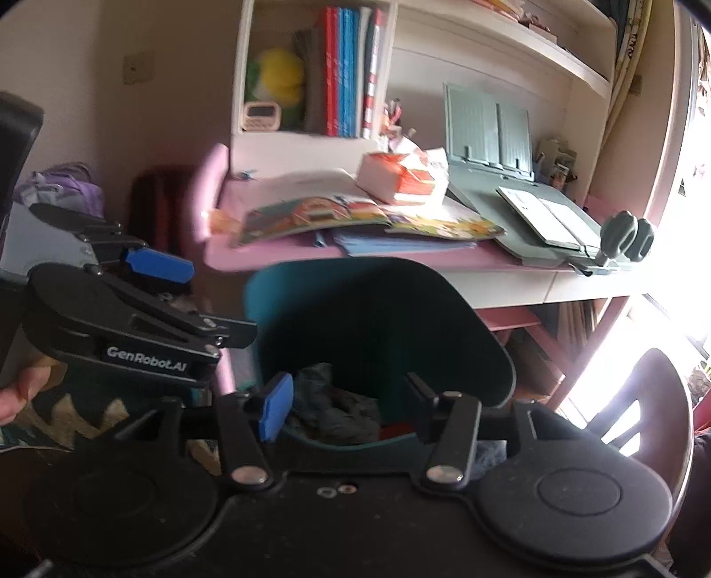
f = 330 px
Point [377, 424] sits 45 cm from the camera.
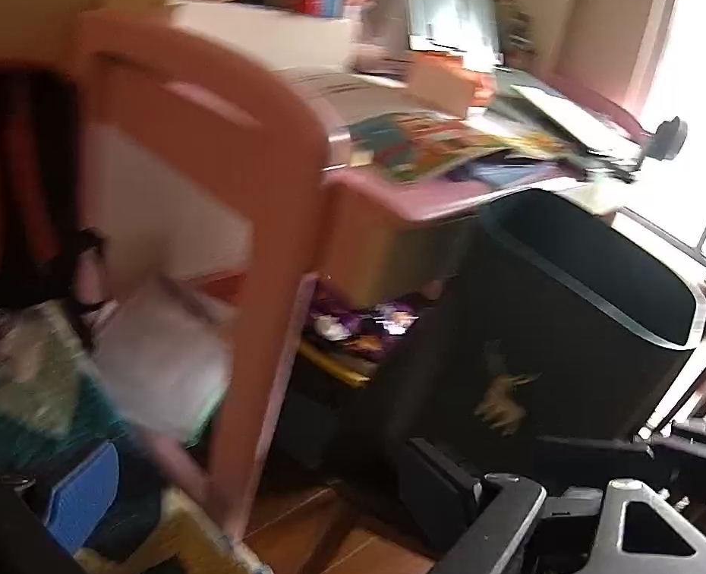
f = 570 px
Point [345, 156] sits 46 cm from the camera.
